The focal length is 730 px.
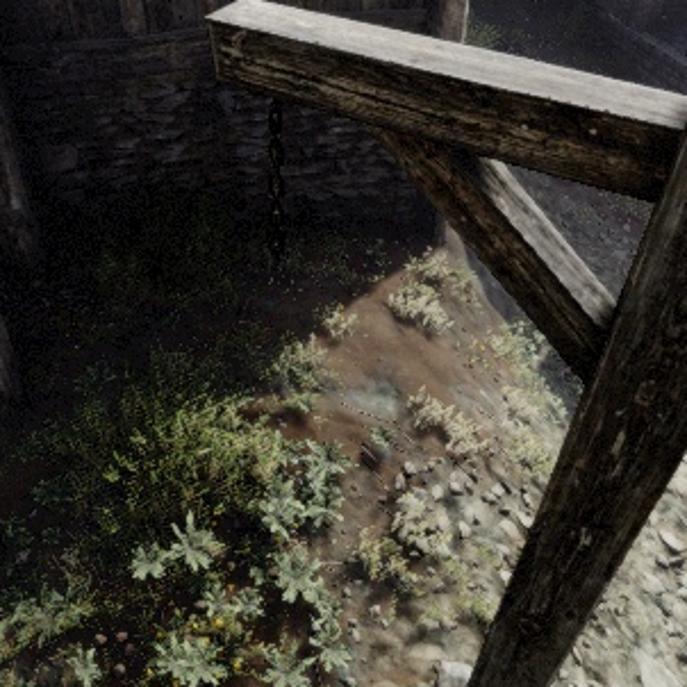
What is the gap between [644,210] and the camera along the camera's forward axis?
12611 mm

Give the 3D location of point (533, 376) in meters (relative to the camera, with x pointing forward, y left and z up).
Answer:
(9.36, -2.38, -0.35)

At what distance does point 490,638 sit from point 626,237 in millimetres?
10434

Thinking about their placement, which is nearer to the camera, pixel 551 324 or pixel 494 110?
pixel 494 110

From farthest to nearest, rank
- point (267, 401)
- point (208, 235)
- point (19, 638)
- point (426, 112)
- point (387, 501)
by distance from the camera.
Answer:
point (208, 235) → point (267, 401) → point (387, 501) → point (19, 638) → point (426, 112)

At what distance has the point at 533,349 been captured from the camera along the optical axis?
1006cm

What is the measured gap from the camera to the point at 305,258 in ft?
27.7

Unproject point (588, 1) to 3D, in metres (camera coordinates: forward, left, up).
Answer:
(15.89, -5.57, 7.86)

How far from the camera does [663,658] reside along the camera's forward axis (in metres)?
7.52

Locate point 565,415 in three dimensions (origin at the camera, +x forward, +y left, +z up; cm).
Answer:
(953, -281, -85)

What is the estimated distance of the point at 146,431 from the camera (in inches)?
257

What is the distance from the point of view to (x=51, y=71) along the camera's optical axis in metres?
6.76

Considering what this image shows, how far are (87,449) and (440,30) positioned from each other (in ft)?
18.0

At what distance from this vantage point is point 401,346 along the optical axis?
25.5ft

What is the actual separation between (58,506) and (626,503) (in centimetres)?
501

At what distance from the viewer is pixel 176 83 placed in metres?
7.23

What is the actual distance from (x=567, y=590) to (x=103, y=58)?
250 inches

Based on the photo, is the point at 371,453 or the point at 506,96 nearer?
the point at 506,96

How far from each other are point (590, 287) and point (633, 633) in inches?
249

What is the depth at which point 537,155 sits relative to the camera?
1.72 m

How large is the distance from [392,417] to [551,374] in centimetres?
359

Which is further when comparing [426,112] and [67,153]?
[67,153]

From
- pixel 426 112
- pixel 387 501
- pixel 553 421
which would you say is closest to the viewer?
pixel 426 112
